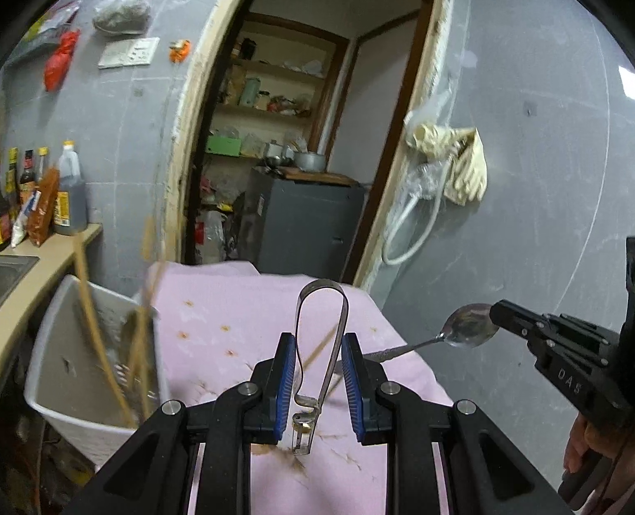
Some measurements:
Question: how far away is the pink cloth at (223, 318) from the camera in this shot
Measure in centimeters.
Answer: 36.3 cm.

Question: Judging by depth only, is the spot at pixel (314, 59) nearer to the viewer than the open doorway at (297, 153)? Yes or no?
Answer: No.

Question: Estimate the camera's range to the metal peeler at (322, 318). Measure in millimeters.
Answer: 445 mm.

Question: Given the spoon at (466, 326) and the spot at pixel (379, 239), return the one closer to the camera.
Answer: The spoon at (466, 326).

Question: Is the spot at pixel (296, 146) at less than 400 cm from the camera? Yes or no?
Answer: Yes.

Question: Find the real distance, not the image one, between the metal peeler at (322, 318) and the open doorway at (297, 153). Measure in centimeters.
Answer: 115.3 cm.

